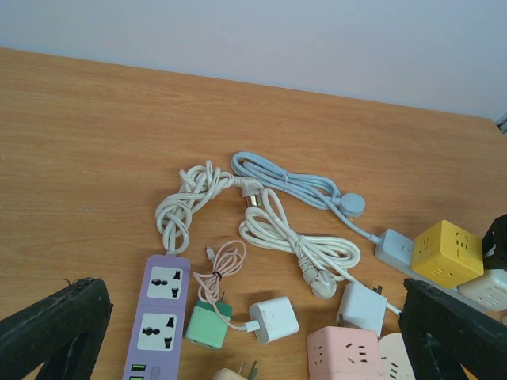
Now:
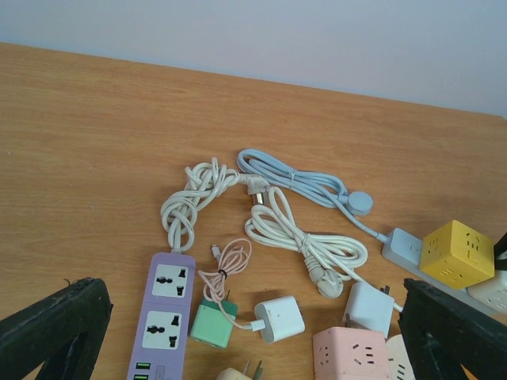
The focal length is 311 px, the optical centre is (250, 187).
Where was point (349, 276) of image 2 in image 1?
[343, 277]
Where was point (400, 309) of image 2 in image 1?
[393, 308]
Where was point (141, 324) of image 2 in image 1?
[136, 327]
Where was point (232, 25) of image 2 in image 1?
[225, 30]
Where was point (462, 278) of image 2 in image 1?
[452, 276]
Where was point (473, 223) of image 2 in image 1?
[463, 223]
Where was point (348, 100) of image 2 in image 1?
[340, 104]
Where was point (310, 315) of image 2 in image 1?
[304, 315]
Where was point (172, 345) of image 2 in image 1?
[167, 347]
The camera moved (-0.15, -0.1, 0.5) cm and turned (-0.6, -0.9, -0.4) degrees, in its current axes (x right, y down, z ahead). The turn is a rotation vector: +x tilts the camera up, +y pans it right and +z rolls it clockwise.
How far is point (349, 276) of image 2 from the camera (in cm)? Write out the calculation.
Match in image 1: (343, 277)
Lens distortion: small
With the camera's turn undone = (343, 277) rotated by (0.6, 0.9, 0.4) degrees = (347, 275)
Disparity in x = 347 - 349 = -2 px, too small to triangulate
Depth by eye ≈ 40.6 cm
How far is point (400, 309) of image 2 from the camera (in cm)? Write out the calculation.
Match in image 1: (393, 308)
Lens distortion: small
With the camera's turn undone = (393, 308) rotated by (0.6, 0.9, 0.4) degrees = (398, 306)
Disparity in y = 306 - 309 = -3 px, too small to triangulate
Depth by eye ≈ 39.9 cm
